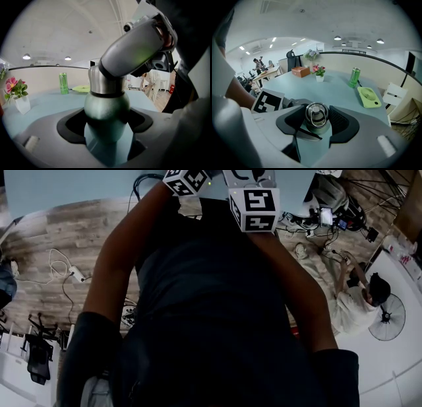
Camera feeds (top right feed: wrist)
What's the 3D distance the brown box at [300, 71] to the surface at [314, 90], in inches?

Approx. 12.0 inches.

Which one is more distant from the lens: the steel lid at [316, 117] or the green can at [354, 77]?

The green can.

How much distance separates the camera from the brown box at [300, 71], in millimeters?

Approx. 535 millimeters.

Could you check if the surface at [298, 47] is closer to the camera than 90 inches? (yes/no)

No.

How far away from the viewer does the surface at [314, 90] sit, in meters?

Approx. 0.355 meters.

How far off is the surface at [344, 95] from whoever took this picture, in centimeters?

Approx. 28.5 centimeters.

